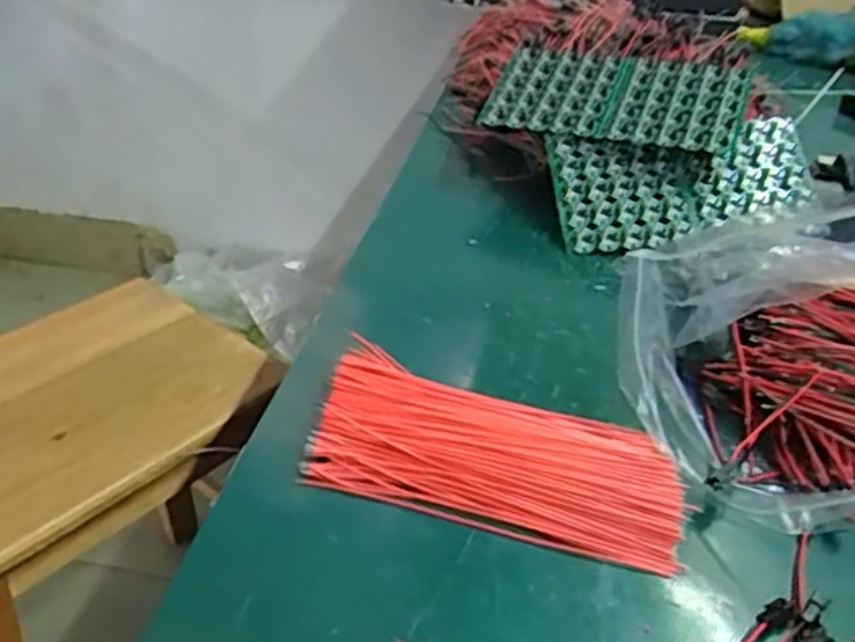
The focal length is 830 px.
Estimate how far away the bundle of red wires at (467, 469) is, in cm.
41.2
